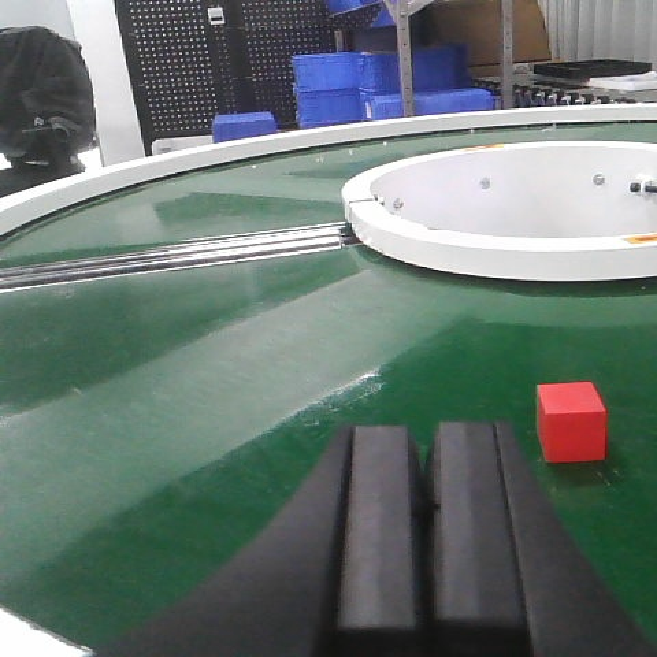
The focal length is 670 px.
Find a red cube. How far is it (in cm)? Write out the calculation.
Position in the image: (571, 419)
Opposite edges: (572, 382), (572, 463)
Apparent span = 463 - 382 = 81 px
Physical span ≈ 4.9 cm
Distance from the camera = focal length * physical span / apparent span = 670 * 4.9 / 81 = 40.5 cm
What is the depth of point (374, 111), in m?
2.647
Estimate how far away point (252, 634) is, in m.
0.071
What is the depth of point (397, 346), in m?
0.568
